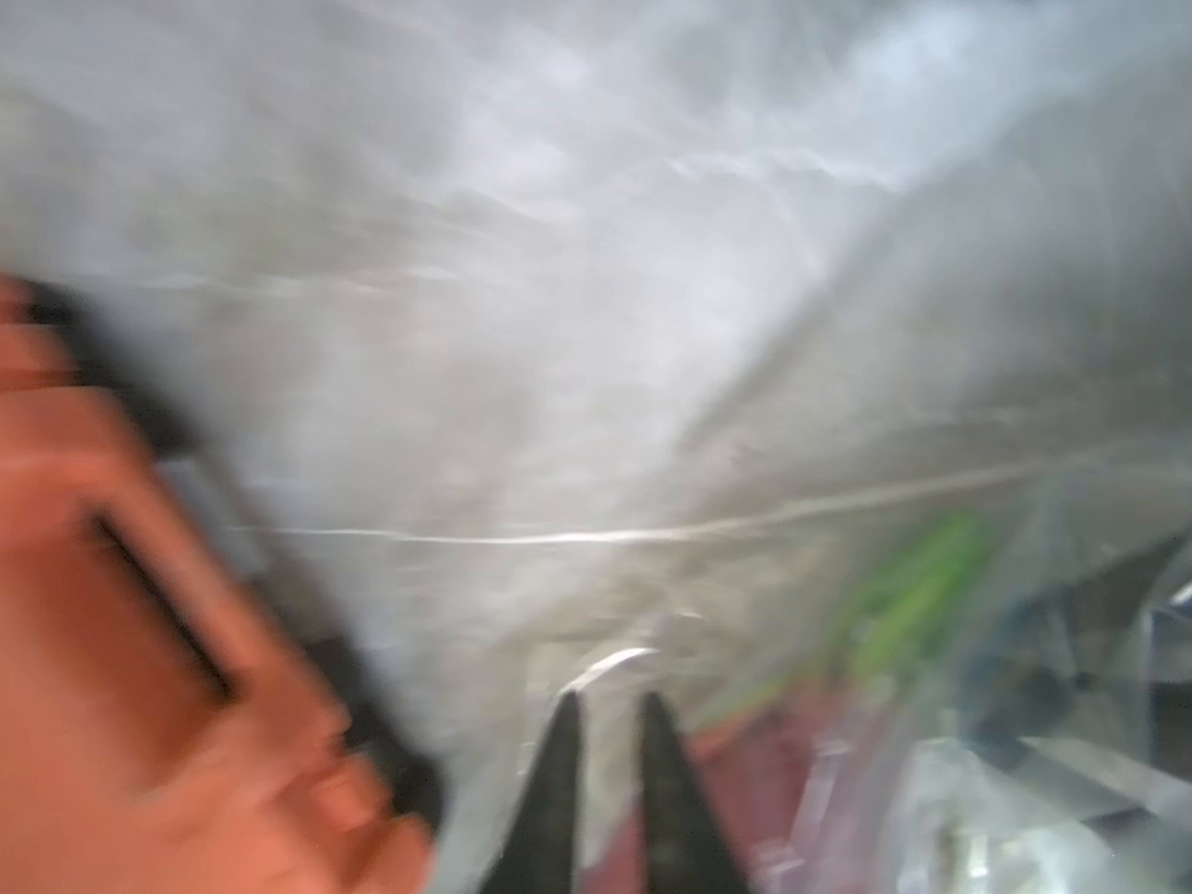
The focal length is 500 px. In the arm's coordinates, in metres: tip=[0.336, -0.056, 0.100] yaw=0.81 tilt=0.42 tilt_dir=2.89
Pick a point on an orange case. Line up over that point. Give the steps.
Orange case: at (100, 765)
Where the gripper would land: (659, 564)
Offset right in the picture ≈ -0.179 m
Offset up in the picture ≈ -0.057 m
Picture right, in the arm's axes = (cos(yaw), sin(yaw)) = (cos(0.81), sin(0.81)) = (0.689, 0.724)
Picture up, in the arm's axes = (-sin(yaw), cos(yaw)) = (-0.724, 0.689)
Move = offset right · picture right + offset up · picture up = -0.179 · (0.689, 0.724) + (-0.057) · (-0.724, 0.689) = (-0.082, -0.169) m
Target = tip + move = (0.336, -0.056) + (-0.082, -0.169) = (0.254, -0.225) m
Length of the move = √((-0.082)² + (-0.169)²) = 0.188 m
Already lined up (within 0.02 m)? 0.188 ≥ 0.02, so no
